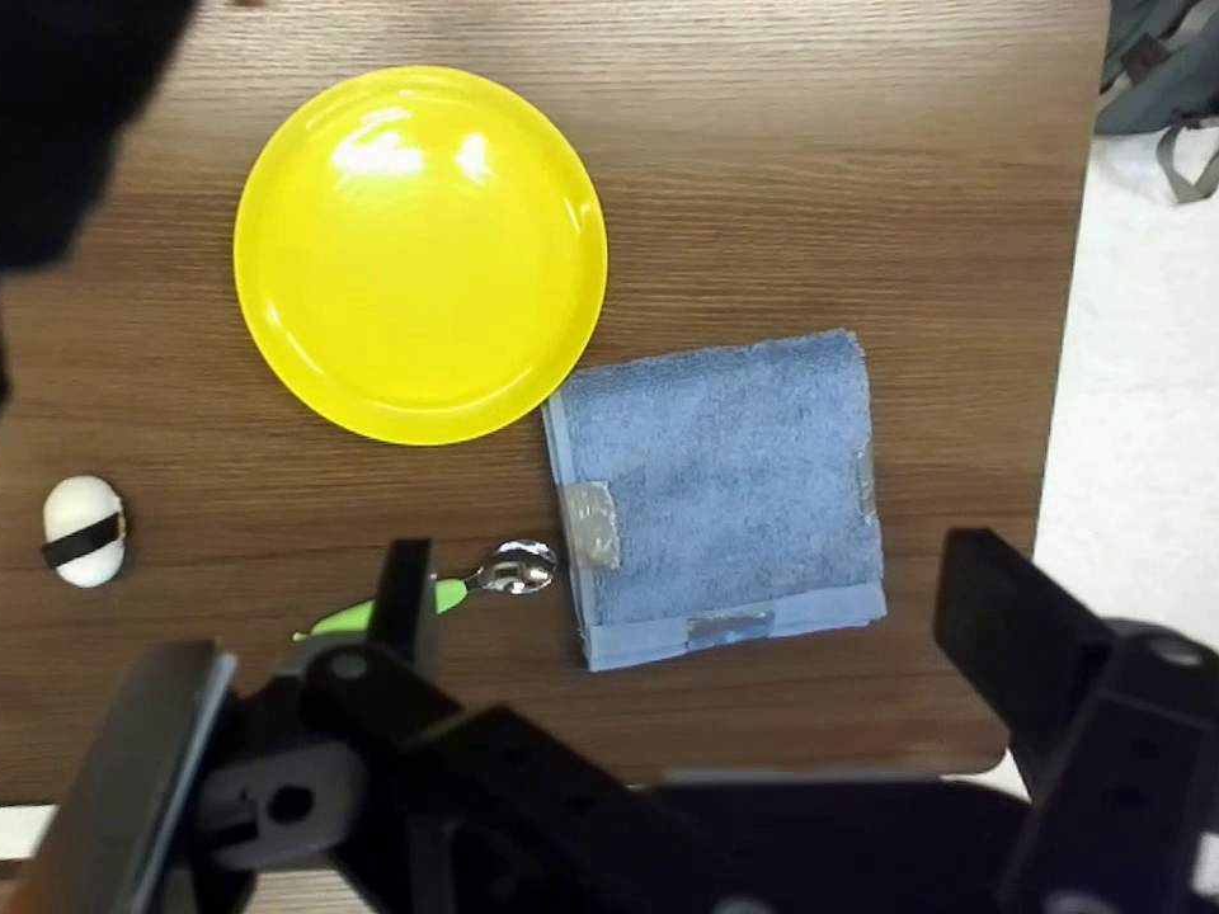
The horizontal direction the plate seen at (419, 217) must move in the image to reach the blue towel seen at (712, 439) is right.
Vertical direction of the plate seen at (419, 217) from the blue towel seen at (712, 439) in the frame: up
